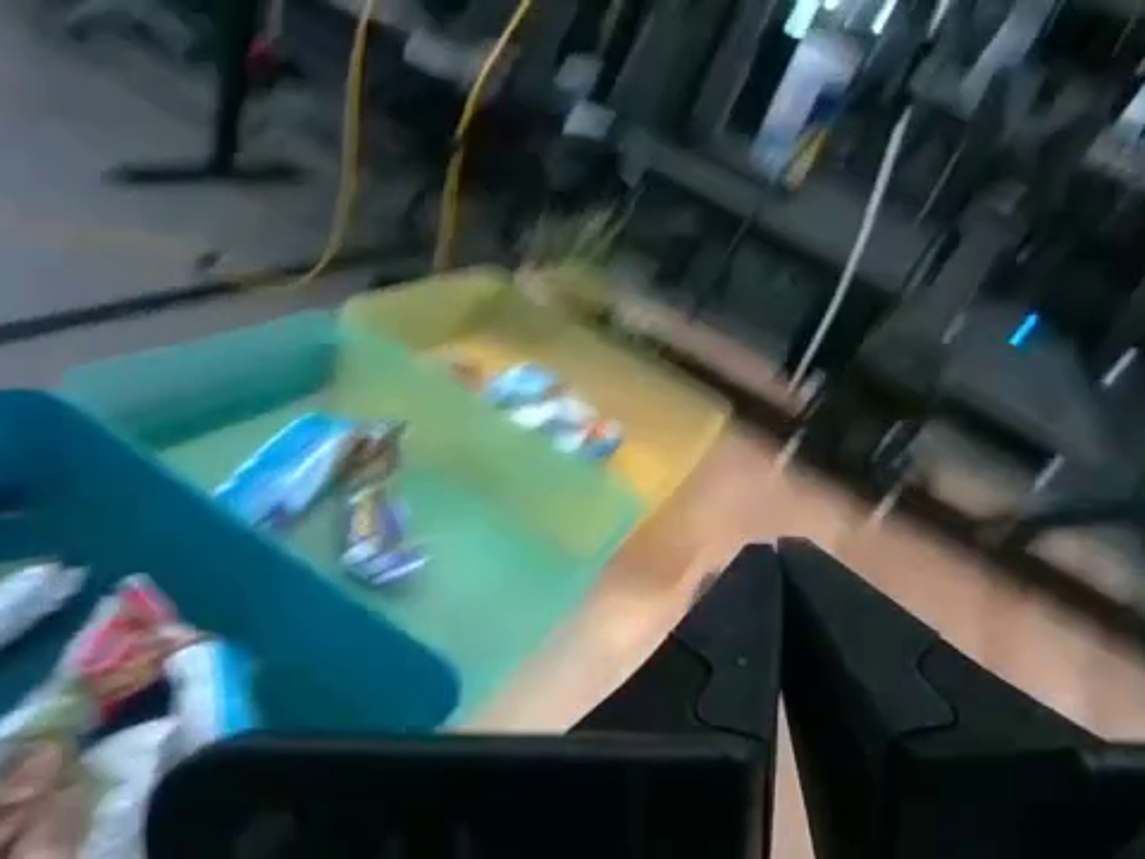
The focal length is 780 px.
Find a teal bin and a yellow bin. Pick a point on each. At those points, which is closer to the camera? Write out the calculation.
Teal bin: pixel (29, 485), depth ≈ 36.4 cm
Yellow bin: pixel (459, 313), depth ≈ 66.9 cm
Depths: 36.4 < 66.9
Closer to the camera: teal bin
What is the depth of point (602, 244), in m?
0.761
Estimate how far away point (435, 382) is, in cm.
50.7
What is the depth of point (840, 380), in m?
0.737
